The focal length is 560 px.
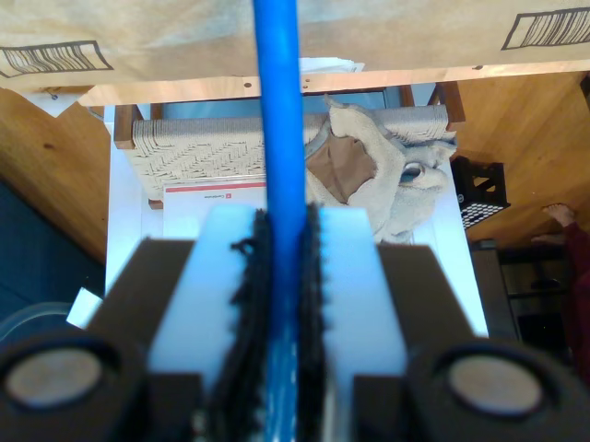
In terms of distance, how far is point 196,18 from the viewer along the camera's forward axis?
36.6cm

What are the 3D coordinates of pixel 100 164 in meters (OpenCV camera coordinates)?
(-0.813, -0.221, 2.278)

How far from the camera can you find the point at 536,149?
2.416 m

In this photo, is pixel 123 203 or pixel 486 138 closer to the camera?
pixel 123 203

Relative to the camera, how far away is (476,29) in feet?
1.278

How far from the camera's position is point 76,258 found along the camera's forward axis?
2.871 meters

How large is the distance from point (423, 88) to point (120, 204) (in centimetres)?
95.1

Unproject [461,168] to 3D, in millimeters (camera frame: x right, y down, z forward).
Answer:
(698, -219, 2462)

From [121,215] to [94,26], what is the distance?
1402mm

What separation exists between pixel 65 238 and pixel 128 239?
127.9cm

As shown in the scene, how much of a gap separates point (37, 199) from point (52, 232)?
0.221 meters

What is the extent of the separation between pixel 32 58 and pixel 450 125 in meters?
1.140

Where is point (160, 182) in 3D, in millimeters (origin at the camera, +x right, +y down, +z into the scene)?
(-400, -103, 1597)

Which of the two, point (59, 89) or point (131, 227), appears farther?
point (131, 227)

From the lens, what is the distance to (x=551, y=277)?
362.8 centimetres

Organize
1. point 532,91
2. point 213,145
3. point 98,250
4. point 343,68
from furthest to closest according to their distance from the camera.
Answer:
point 98,250 → point 532,91 → point 213,145 → point 343,68

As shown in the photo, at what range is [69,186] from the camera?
7.945 ft

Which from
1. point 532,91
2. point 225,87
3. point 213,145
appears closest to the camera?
point 225,87

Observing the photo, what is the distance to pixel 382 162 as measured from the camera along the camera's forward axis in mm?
1407

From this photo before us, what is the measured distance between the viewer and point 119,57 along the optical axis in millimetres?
396

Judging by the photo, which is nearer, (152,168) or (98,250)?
(152,168)

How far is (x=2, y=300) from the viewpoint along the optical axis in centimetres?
208.7

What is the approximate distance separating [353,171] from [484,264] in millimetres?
2346
